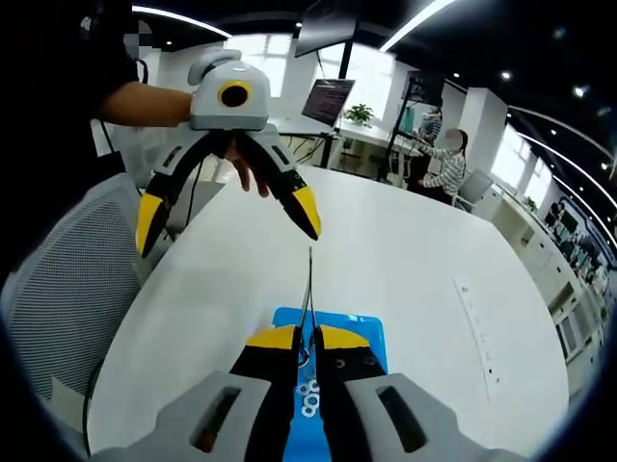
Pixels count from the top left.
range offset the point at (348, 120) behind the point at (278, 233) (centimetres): 233.3
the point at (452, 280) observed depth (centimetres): 36.4
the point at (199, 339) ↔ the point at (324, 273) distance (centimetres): 21.3
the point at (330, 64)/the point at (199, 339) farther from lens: point at (330, 64)
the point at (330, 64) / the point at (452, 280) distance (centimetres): 424.7
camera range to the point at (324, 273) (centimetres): 32.7
